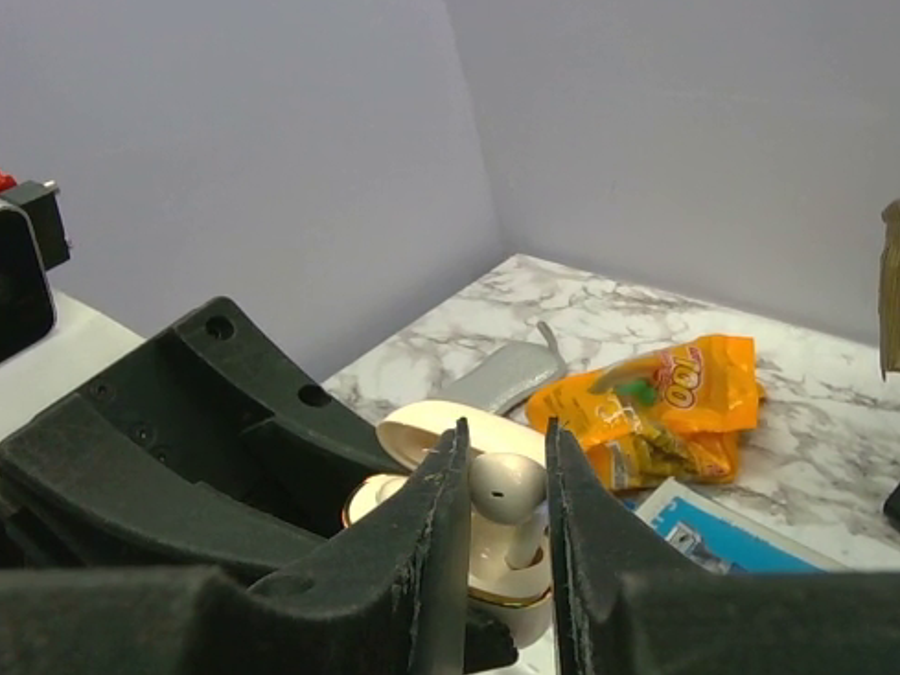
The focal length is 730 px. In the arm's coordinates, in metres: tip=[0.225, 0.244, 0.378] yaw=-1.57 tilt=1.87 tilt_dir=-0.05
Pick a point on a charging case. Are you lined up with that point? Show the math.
Charging case: at (518, 594)
Where the gripper would land if lowered straight down: (518, 478)
Offset right in the picture ≈ -0.005 m
Offset up in the picture ≈ -0.009 m
Picture right, in the arm's axes = (cos(yaw), sin(yaw)) = (cos(-1.57), sin(-1.57)) = (0.001, -1.000)
Picture up, in the arm's axes = (-sin(yaw), cos(yaw)) = (1.000, 0.001)
Move = offset right × picture right + offset up × picture up = -0.005 × (0.001, -1.000) + (-0.009) × (1.000, 0.001) = (-0.009, 0.005) m
Target = tip + move = (0.225, 0.244) + (-0.009, 0.005) = (0.216, 0.249) m
Length of the move = √((-0.009)² + 0.005²) = 0.010 m
Lined up (within 0.02 m)? 0.010 < 0.02, so yes
